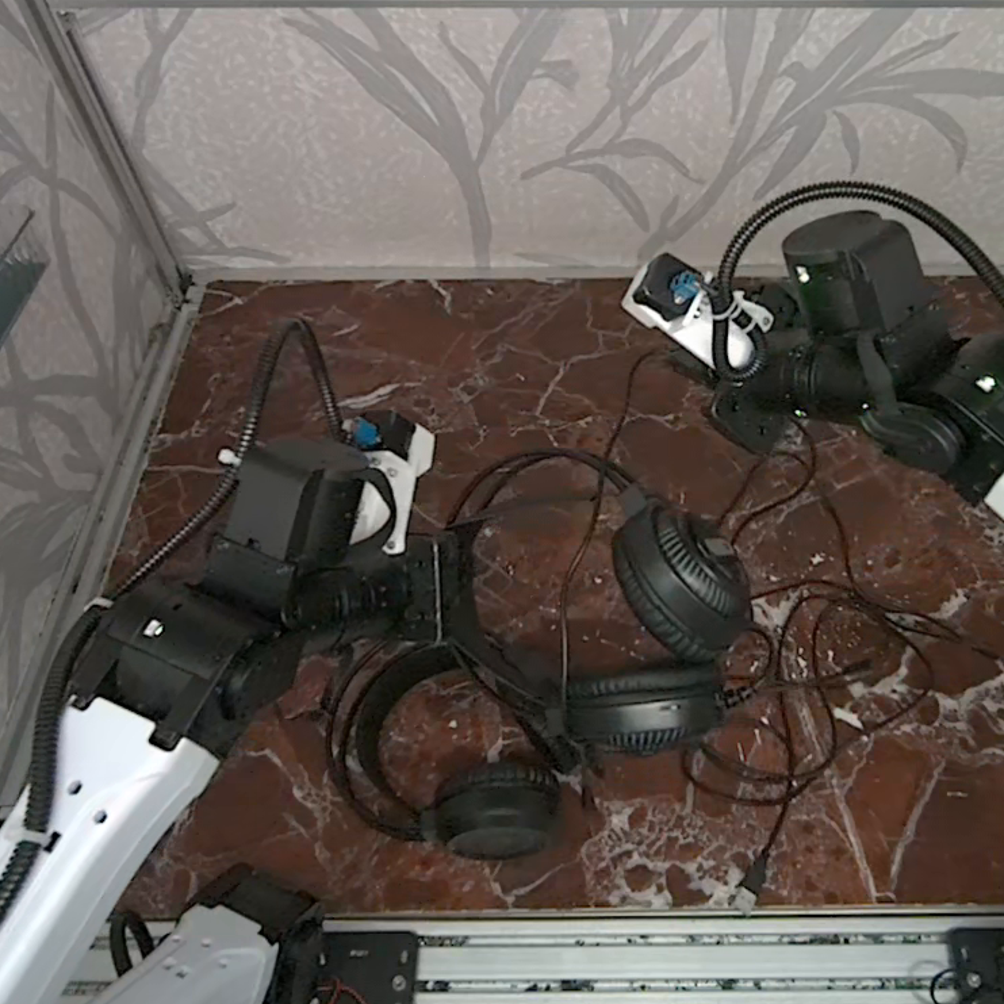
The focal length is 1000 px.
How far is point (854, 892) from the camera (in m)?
0.799
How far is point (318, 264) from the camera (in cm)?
126.5
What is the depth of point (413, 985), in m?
0.749
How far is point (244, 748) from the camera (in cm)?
87.4
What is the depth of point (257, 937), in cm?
63.2
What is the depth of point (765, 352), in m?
0.625
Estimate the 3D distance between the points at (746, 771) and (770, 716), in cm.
5.6
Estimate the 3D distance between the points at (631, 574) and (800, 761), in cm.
37.4
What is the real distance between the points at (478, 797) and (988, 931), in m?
0.409
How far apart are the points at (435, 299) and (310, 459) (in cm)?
69.6
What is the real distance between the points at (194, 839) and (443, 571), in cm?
41.0
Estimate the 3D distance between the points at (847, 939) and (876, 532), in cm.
37.0
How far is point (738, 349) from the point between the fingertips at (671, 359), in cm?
11.2
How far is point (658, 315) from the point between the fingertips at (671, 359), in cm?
11.8
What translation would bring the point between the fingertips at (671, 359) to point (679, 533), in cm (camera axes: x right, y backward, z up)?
-0.3, 12.3, -10.8
